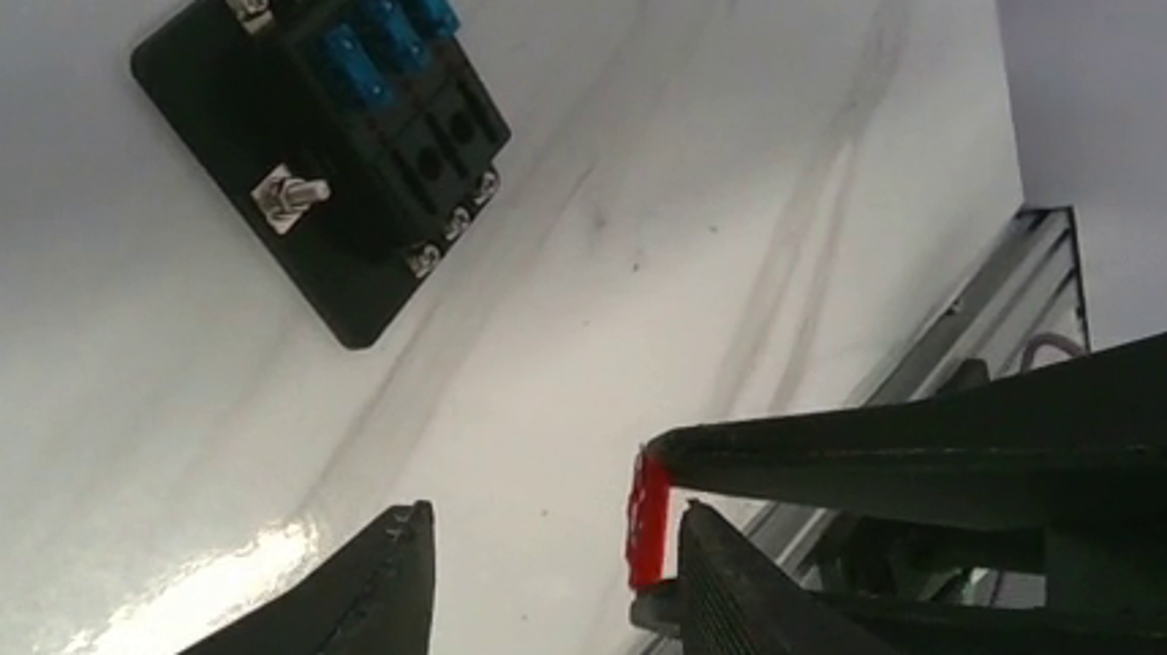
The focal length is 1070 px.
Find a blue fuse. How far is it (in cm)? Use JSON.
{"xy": [352, 69], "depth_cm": 23.0}
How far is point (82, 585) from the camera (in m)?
0.213
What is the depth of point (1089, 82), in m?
0.644
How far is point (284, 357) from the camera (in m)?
0.249
